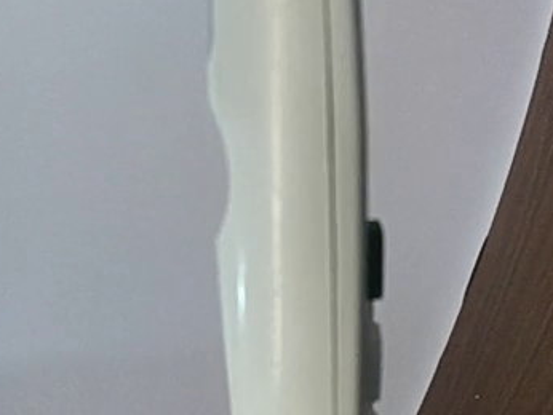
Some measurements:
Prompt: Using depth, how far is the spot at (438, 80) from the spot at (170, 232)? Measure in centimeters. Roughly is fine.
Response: 37 centimeters.

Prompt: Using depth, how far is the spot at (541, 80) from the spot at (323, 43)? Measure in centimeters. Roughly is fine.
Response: 55 centimeters.

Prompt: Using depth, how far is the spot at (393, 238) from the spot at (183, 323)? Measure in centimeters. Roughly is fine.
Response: 29 centimeters.

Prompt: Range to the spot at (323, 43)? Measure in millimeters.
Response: 56 millimeters.

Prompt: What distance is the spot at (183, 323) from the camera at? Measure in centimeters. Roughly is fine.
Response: 68 centimeters.

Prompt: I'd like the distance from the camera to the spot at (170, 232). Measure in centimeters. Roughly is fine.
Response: 66 centimeters.

